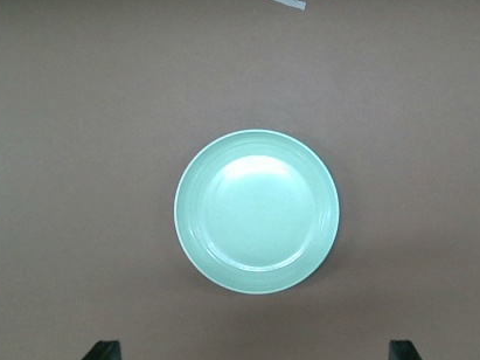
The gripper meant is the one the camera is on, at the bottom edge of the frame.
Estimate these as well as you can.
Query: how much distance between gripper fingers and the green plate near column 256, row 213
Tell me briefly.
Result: Approximately 40.0 centimetres.
